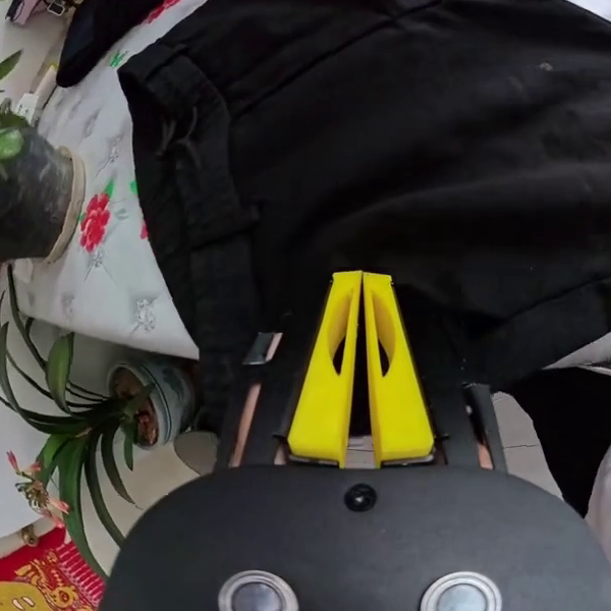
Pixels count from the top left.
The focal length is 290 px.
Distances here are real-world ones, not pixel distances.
* **the point at (289, 36) to the point at (258, 185) dist:** 13.7 centimetres
* **the point at (408, 98) distance from viewpoint:** 15.4 centimetres
* **Euclidean distance the point at (408, 98) to the point at (252, 35):** 15.5 centimetres
* **measured distance the point at (331, 380) to the point at (176, 311):** 21.5 centimetres
* **the point at (289, 36) z-depth:** 17.5 centimetres
